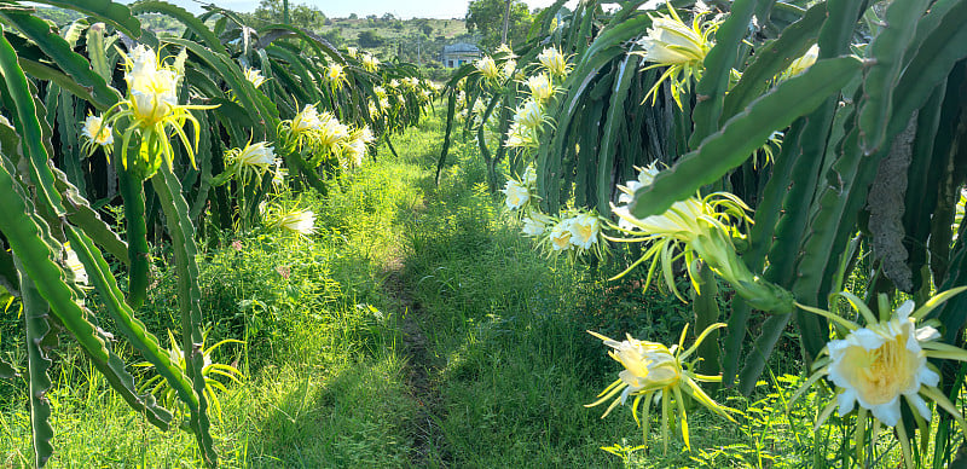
Question: I'd like the distance from the camera to the spot at pixel column 751, row 9. I need it in mm.
Answer: ~1024 millimetres

Question: I'd like the distance from the camera to the elongated flower tube at column 698, row 241. I need it in mm.
Answer: ~921 millimetres

Question: I'd like the distance from the camera to the flower center at column 884, row 371. I need it in mm.
Answer: ~811 millimetres

